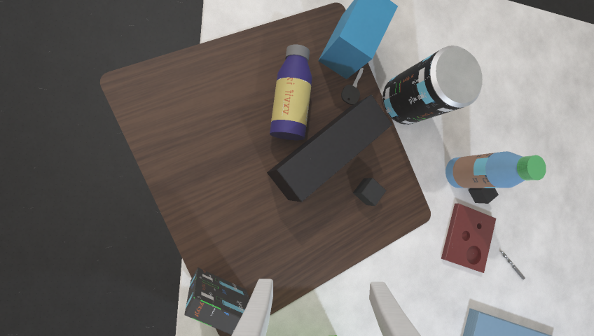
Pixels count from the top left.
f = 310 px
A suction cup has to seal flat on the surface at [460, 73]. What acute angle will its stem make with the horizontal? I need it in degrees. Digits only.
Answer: 90
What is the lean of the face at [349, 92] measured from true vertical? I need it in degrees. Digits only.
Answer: 90
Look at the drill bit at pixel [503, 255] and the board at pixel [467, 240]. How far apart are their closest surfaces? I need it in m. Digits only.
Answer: 0.029
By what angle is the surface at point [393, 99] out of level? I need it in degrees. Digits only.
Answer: 90
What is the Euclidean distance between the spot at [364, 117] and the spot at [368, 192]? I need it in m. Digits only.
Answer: 0.101
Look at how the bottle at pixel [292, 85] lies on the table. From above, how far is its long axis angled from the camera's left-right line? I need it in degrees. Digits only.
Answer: 83
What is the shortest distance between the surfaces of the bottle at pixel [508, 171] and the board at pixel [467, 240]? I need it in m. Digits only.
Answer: 0.024
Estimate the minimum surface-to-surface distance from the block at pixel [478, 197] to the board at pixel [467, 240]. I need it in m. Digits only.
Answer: 0.013
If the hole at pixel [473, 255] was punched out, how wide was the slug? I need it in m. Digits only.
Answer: 0.028
